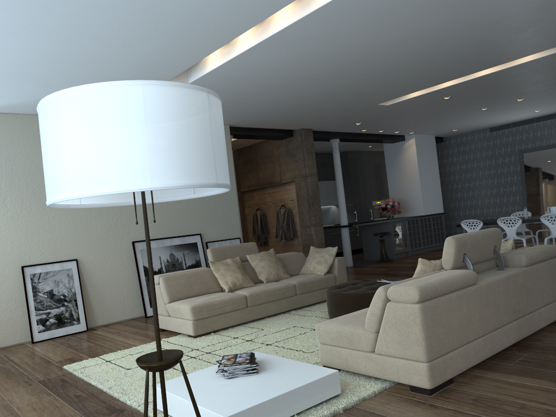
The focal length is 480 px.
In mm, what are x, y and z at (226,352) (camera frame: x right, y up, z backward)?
(-491, -1364, -4556)

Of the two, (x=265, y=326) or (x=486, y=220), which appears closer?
(x=265, y=326)

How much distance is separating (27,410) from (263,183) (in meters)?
7.61

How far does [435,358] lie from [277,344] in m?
1.91

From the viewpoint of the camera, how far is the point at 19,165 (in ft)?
20.8

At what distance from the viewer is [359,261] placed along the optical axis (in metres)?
11.6

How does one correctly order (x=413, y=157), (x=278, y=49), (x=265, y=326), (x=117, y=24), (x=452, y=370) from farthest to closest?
1. (x=413, y=157)
2. (x=265, y=326)
3. (x=278, y=49)
4. (x=117, y=24)
5. (x=452, y=370)

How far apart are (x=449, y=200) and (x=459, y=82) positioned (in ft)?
22.1

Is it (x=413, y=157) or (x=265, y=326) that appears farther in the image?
(x=413, y=157)

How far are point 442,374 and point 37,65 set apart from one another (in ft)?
15.0

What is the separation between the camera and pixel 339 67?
19.3ft

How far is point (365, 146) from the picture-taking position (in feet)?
44.0

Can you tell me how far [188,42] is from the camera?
4.61 m

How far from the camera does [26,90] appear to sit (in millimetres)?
5479

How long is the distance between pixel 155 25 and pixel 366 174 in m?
10.9

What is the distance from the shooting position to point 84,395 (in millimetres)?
3820

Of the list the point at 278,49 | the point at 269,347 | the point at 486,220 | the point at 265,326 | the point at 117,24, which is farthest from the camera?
the point at 486,220

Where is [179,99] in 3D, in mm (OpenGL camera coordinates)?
(-338, 378, -1662)

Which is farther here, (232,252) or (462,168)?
(462,168)

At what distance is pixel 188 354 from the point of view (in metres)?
4.64

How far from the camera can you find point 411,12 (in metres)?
4.48

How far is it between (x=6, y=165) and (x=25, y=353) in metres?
2.40

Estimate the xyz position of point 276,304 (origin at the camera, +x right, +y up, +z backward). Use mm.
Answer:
(-17, -1206, -6061)
